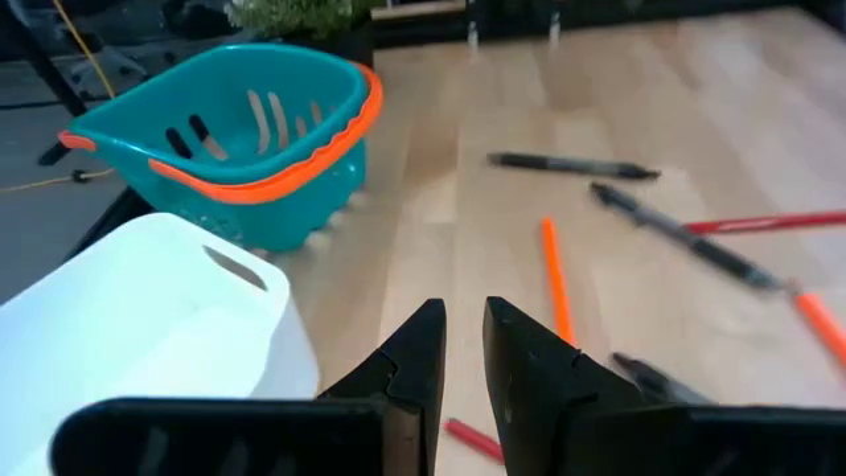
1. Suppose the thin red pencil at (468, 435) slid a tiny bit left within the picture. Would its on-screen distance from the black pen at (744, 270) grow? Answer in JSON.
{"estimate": "yes"}
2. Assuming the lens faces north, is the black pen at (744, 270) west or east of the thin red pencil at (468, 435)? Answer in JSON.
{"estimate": "east"}
